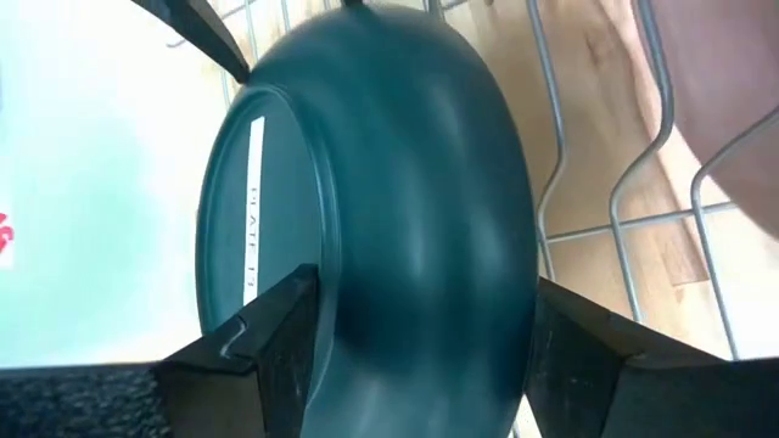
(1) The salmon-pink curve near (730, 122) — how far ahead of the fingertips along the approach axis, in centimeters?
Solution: 5.9
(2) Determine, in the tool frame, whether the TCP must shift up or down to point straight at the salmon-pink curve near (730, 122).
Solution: up
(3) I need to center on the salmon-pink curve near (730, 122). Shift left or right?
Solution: right
